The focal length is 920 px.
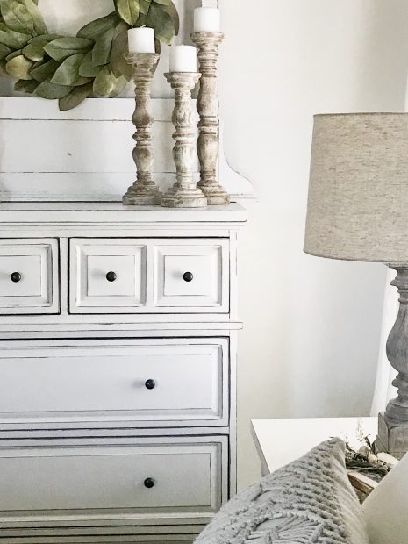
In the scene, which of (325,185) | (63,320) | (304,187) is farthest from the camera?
(304,187)

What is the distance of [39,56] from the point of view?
2.66 meters

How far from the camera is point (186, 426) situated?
7.84ft

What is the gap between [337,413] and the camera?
9.63 ft

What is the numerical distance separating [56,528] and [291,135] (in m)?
1.31

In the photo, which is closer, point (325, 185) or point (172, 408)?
point (325, 185)

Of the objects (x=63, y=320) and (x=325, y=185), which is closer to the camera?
(x=325, y=185)

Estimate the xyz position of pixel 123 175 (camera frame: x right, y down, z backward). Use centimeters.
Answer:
(-24, -29, -274)

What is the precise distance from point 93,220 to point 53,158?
0.49 meters

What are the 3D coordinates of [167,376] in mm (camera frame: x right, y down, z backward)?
(-94, 266, -2377)

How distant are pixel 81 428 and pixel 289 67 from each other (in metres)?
1.24

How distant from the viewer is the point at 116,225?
2323 mm

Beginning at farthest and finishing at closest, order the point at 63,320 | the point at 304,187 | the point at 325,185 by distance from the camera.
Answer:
the point at 304,187 → the point at 63,320 → the point at 325,185

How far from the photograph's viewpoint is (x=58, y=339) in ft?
7.78

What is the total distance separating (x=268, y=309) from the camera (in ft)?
9.45

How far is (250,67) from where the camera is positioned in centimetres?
277

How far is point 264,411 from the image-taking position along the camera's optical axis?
2.92 metres

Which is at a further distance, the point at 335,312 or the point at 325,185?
the point at 335,312

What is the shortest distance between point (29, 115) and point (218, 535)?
199 centimetres

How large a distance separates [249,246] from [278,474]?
1833 millimetres

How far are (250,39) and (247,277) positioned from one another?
0.73 m

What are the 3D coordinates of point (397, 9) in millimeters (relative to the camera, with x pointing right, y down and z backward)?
(587, -799, -2759)

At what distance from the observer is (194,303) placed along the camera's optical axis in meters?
2.36
